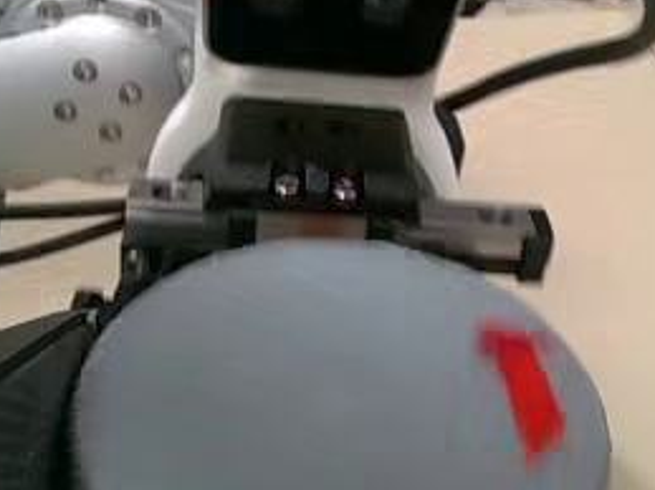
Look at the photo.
In this image, the depth of the surface at (522, 382) is roughly 4 in.
The distance from the camera to the surface at (228, 107) minus the distance to the surface at (469, 473) comes out to 4 in.
The z-distance from the camera to the surface at (264, 114) is 7 in.
The camera sees the surface at (259, 306) at a depth of 4 in.
Between the surface at (259, 306) and the surface at (264, 114), the distance is 4 in.
In this photo, of the surface at (390, 31) and the surface at (24, 49), the more distant one is the surface at (24, 49).
The real-world distance between the surface at (24, 49) and the surface at (522, 382) is approximately 7 in.
